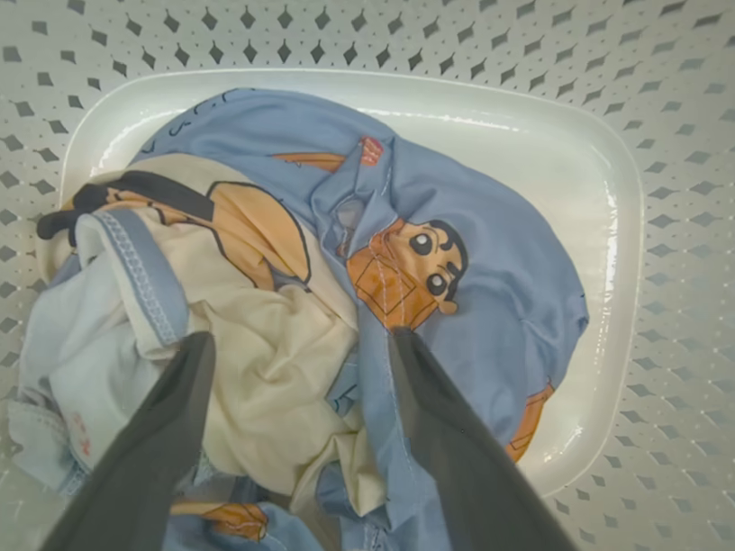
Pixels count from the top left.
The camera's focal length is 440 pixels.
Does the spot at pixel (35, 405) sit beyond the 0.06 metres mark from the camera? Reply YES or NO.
YES
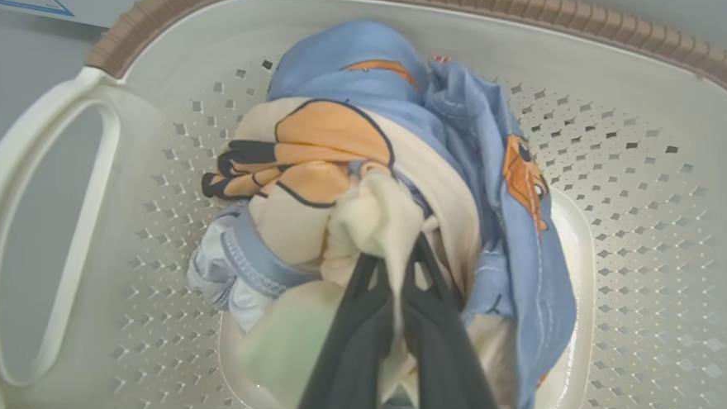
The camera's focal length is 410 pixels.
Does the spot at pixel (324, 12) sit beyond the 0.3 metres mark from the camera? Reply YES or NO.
NO
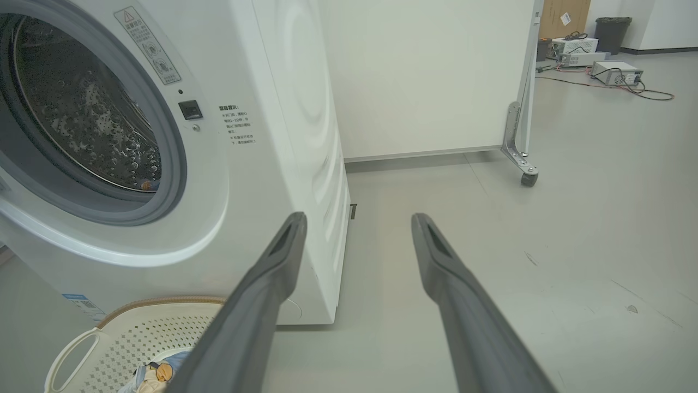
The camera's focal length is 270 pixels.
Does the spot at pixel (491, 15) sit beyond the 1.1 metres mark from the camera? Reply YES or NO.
NO
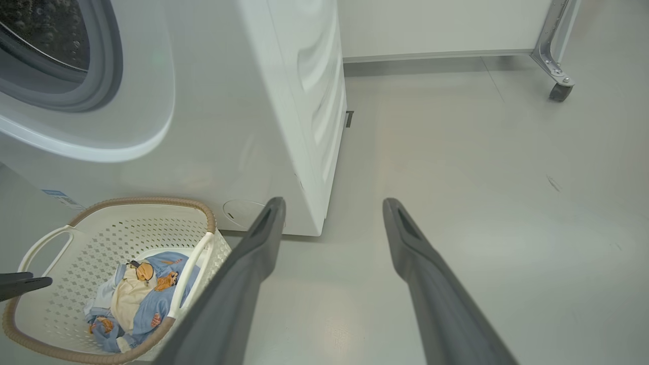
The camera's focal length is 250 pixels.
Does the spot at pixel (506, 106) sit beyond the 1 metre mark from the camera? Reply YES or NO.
NO
